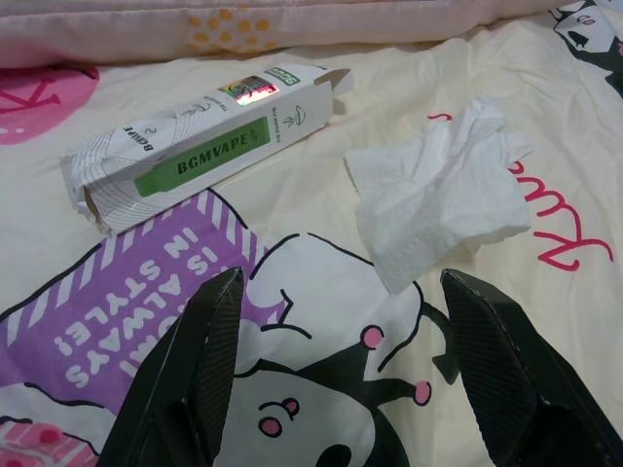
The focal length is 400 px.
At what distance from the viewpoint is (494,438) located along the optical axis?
81mm

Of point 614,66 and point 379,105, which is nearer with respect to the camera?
point 379,105

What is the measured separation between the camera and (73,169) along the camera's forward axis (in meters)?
0.172

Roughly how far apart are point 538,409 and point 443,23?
316mm

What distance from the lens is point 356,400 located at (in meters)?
0.182

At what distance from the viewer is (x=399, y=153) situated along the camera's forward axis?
235 millimetres

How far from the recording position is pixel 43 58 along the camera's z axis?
205 mm

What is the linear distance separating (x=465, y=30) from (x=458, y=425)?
300mm

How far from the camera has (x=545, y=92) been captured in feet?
0.982

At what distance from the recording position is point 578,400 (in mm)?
66

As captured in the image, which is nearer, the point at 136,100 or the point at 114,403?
the point at 114,403

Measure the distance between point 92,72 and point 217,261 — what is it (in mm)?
135

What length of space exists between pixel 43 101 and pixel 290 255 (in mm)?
154

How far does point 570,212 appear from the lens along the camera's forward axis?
0.236 meters

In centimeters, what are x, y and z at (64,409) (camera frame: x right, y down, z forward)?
(-10.3, 7.3, 16.6)

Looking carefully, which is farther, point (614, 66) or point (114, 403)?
point (614, 66)

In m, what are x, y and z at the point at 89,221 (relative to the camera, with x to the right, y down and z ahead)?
(-0.103, -0.007, 0.183)

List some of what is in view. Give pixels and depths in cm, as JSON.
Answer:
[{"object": "crumpled white tissue", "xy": [438, 190], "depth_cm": 18.5}]
